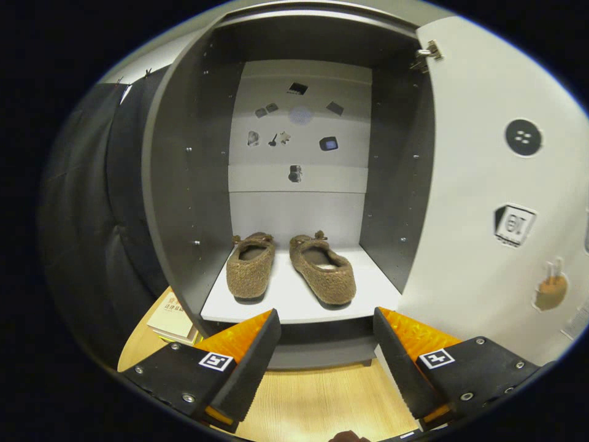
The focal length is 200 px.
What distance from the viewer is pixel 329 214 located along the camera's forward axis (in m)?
0.498

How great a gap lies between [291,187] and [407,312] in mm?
384

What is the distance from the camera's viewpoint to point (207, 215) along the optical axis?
343mm

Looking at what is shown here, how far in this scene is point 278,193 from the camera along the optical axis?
47.5cm

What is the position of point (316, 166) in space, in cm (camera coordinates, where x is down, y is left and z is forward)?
(-14.9, -5.0, 45.8)

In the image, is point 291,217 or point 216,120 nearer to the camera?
point 216,120

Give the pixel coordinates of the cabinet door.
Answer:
(497, 202)

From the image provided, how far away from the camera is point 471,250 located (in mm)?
139

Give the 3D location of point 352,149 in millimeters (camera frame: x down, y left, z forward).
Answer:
(-202, -135, 447)

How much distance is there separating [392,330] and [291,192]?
1.364 feet

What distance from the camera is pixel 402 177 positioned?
0.294 meters

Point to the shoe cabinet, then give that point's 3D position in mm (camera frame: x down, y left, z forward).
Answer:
[184,202], at (-30, 156, 252)

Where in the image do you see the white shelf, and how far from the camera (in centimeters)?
(295, 301), 30.7 centimeters

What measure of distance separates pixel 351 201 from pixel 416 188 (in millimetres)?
236

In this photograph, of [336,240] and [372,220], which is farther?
[336,240]

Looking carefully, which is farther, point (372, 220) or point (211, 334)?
point (372, 220)

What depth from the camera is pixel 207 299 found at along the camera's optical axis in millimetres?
301

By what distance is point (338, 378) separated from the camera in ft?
1.157

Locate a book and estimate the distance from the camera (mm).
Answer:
(172, 316), 443 mm

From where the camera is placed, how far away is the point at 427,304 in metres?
0.200

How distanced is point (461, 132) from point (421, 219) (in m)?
0.151
